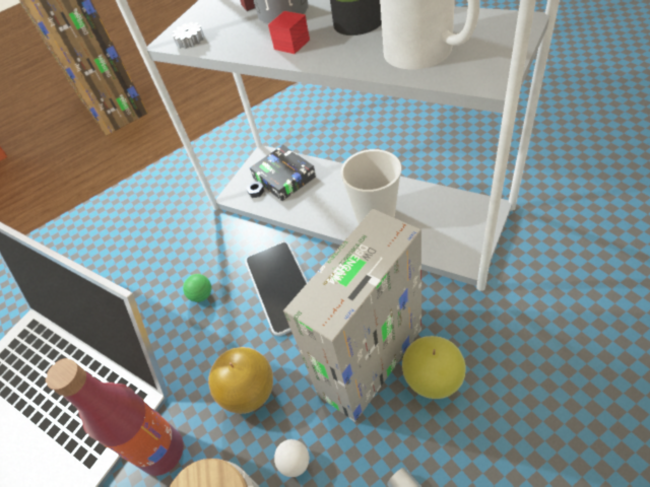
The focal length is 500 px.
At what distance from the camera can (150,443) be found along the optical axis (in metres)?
0.550

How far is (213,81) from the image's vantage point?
2.691m

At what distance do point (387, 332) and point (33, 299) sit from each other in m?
0.542

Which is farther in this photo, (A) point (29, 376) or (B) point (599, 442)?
(A) point (29, 376)

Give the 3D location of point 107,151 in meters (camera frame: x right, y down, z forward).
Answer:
(-1.085, -0.458, 2.447)

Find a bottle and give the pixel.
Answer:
(118, 418)

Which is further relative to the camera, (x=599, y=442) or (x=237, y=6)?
(x=237, y=6)

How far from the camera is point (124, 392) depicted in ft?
1.682

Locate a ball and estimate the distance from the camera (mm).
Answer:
(291,458), 560 mm

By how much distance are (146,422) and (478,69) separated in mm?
504

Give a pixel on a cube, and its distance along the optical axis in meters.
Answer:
[288, 31], 0.559 meters

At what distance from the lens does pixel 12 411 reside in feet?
2.211

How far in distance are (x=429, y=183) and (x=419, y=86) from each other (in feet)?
1.091

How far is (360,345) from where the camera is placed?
0.515 metres

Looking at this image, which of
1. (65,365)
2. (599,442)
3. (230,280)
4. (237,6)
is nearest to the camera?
(65,365)

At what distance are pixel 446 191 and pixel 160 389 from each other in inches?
20.24

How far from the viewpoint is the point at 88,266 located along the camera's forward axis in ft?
2.756

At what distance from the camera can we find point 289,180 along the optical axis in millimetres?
837

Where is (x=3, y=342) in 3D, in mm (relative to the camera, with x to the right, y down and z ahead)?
(-497, 153, 750)

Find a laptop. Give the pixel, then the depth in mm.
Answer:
[11,387], 699 mm

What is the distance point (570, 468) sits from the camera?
1.819 feet
